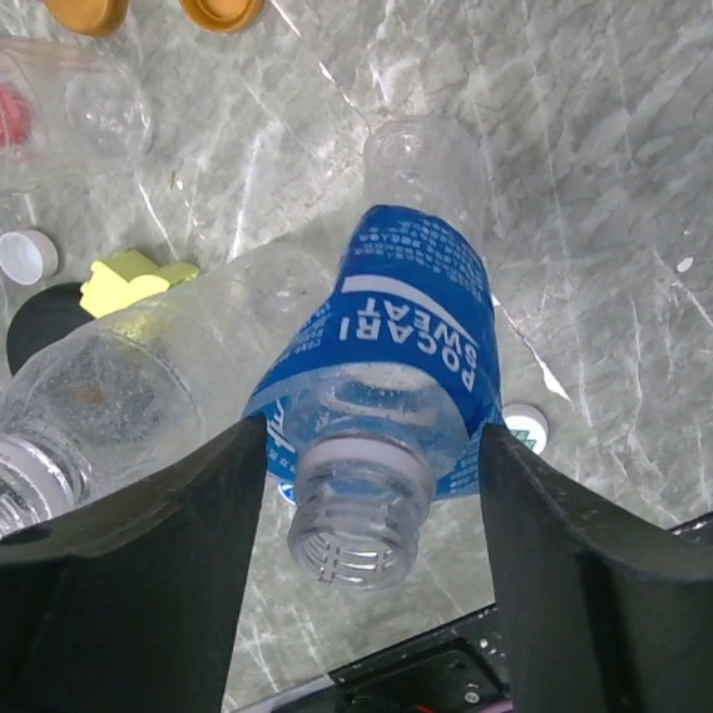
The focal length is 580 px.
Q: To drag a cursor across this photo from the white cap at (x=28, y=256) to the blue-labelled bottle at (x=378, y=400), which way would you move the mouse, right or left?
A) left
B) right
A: B
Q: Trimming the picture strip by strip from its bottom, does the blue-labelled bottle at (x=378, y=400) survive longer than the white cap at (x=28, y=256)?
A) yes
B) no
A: B
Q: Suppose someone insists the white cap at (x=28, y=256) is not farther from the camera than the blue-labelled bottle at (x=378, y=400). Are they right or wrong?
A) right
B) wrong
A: B
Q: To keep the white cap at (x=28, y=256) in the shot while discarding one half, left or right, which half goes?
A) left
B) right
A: B
